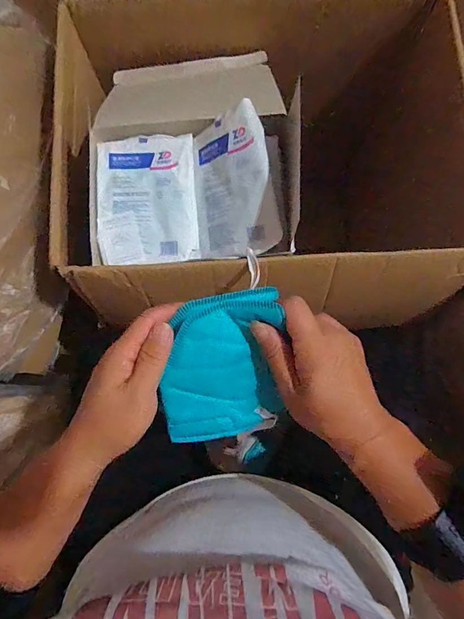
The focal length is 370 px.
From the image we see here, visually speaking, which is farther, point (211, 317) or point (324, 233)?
point (324, 233)

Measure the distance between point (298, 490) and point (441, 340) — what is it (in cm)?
33.8

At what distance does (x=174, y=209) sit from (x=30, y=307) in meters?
0.257

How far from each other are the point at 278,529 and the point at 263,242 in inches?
12.41

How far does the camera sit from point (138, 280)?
0.467m

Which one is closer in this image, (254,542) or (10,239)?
(254,542)

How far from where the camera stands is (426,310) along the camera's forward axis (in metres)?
0.572

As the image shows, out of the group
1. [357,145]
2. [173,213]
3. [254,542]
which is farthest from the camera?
[357,145]

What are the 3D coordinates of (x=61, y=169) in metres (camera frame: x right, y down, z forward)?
(-0.225, -0.185, 0.494)

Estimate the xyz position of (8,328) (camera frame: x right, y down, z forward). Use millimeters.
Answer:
(-313, 27, 523)

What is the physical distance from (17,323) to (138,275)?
0.210 m

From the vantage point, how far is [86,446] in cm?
25.5

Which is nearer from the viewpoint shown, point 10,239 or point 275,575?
point 275,575

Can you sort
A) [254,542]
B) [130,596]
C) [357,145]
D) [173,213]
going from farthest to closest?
1. [357,145]
2. [173,213]
3. [254,542]
4. [130,596]

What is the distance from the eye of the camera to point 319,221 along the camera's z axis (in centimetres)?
76.0

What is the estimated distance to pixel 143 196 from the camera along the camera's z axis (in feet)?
1.671

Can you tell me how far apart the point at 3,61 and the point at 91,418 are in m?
0.561

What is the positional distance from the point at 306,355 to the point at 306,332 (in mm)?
16

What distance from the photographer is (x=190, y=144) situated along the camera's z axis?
1.693 ft

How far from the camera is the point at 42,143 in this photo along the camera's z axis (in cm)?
58.2

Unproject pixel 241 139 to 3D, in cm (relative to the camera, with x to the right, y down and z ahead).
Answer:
(1.2, -21.7, 47.6)

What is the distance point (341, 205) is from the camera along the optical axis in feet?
2.377

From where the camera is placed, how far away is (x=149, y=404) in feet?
0.864
